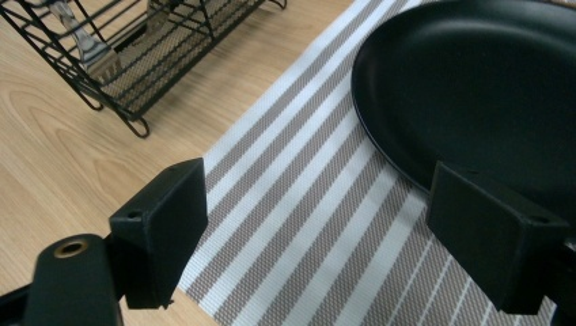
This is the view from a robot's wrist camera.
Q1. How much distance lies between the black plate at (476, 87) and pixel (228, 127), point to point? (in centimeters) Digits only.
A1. 19.3

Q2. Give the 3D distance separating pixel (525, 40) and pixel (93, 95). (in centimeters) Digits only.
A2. 35.0

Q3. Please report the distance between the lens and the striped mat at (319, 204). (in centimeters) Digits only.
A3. 19.4

